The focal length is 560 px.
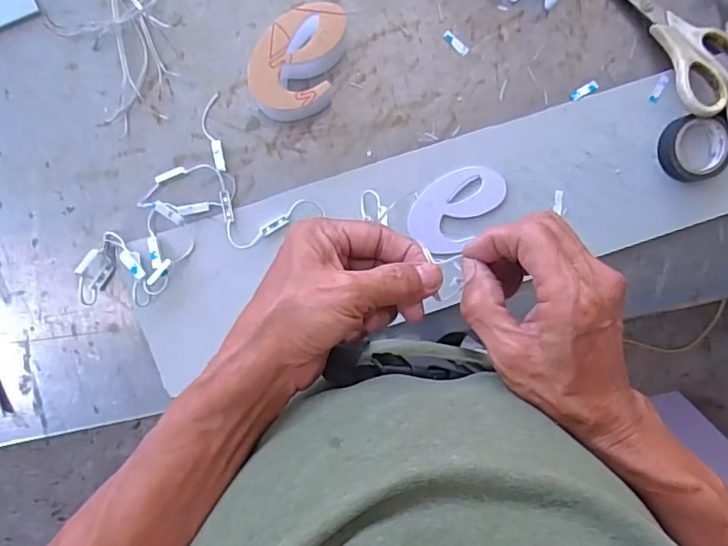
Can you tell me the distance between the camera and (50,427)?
487mm

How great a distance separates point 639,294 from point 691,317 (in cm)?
90.8

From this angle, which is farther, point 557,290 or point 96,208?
point 96,208

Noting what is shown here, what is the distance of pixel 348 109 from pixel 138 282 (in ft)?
0.752

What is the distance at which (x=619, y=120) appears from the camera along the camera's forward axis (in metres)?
0.493

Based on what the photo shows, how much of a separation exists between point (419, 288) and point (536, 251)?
0.223ft

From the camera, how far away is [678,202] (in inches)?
19.77

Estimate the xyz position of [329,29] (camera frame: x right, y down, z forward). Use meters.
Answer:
(-0.027, -0.189, 0.435)

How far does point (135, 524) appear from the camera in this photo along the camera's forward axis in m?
0.286

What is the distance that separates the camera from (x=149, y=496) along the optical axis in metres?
0.287

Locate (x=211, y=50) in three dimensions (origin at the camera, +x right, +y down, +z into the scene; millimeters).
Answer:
(-128, -187, 470)

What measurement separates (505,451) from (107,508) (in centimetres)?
20.7

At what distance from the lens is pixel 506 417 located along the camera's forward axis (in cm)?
29.2

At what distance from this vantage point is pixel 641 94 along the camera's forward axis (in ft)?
1.617

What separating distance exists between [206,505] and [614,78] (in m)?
0.468

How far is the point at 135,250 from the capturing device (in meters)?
0.468

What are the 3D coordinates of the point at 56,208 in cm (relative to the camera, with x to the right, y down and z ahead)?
(-25.8, -5.5, 46.7)

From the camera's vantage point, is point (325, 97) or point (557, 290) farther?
point (325, 97)

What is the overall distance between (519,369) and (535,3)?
1.131ft

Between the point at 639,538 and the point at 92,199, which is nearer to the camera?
the point at 639,538

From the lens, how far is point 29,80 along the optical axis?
0.461 meters
